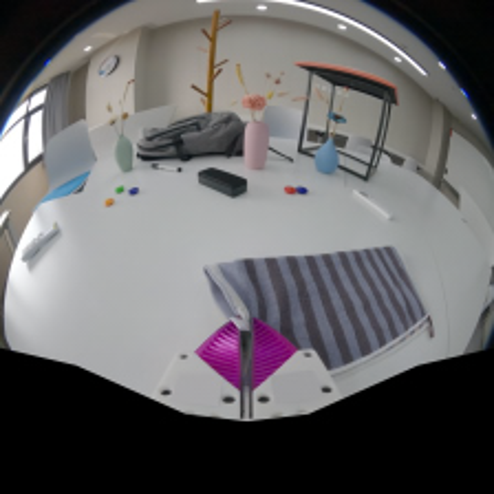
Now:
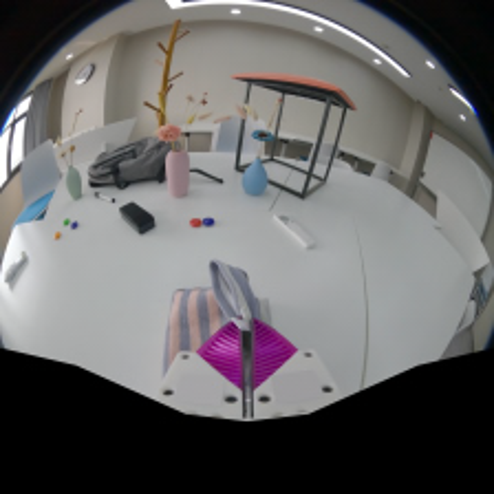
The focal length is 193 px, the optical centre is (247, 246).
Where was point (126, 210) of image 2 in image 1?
[210, 173]
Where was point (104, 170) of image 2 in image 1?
[163, 142]
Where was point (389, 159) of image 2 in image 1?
[415, 155]
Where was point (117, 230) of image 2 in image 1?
[199, 193]
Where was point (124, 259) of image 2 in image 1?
[221, 219]
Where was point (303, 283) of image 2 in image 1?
[396, 246]
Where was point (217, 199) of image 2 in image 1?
[295, 173]
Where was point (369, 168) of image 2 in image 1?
[398, 163]
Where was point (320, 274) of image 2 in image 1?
[405, 241]
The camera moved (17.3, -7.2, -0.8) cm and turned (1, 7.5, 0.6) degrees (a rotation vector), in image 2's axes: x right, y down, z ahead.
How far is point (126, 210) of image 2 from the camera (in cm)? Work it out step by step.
Same point in image 1: (210, 173)
Lens distortion: too large to triangulate
Estimated depth ≈ 44.4 cm
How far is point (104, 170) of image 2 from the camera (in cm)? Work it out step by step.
Same point in image 1: (163, 142)
Lens distortion: too large to triangulate
Estimated depth ≈ 55.1 cm
